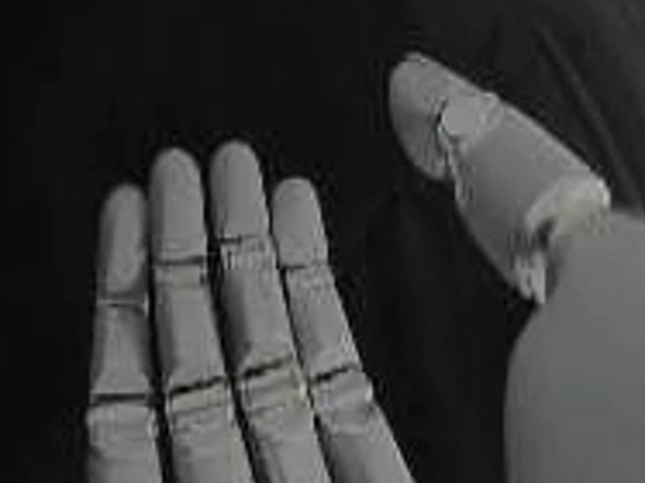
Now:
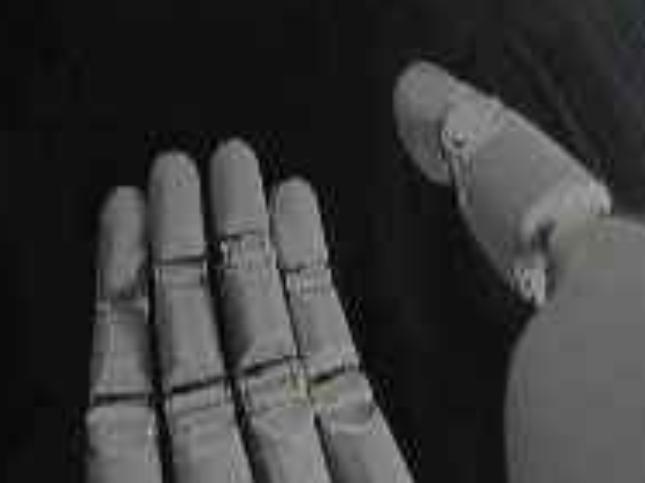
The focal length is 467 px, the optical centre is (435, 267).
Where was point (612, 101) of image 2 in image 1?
[634, 93]
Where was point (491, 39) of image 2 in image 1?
[517, 23]
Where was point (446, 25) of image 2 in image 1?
[473, 7]
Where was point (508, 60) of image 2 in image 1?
[533, 45]
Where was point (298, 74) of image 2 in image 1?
[326, 46]
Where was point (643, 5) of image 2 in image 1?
out of view
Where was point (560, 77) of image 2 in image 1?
[584, 66]
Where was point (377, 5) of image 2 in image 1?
out of view
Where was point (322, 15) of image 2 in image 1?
out of view
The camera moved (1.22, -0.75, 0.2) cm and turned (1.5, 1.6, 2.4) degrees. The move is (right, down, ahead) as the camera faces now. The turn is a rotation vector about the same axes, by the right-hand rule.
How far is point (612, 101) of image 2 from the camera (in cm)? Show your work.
Match in image 1: (634, 93)
Lens distortion: too large to triangulate
Depth by eye ≈ 138.0 cm
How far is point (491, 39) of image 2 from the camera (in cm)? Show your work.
Match in image 1: (517, 23)
Lens distortion: too large to triangulate
Depth by eye ≈ 97.5 cm
